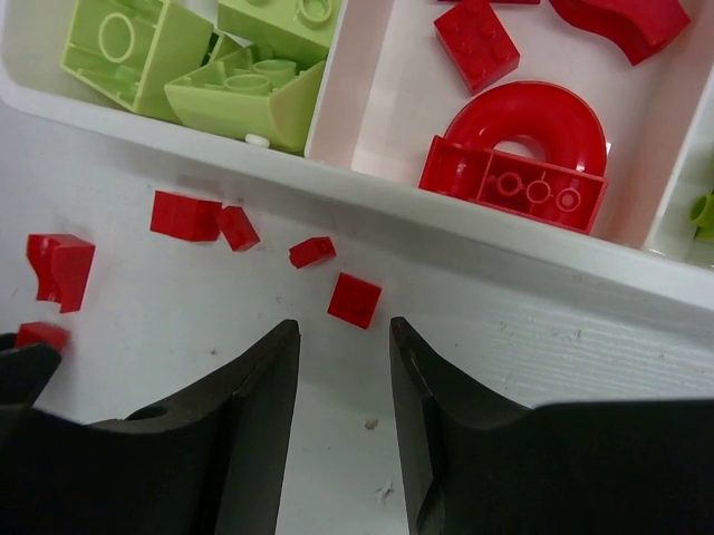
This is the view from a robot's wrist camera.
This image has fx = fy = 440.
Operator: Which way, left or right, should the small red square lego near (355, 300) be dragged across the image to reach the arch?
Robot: right
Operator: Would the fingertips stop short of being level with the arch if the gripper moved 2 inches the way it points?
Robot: no
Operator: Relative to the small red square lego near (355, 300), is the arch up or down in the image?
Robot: up
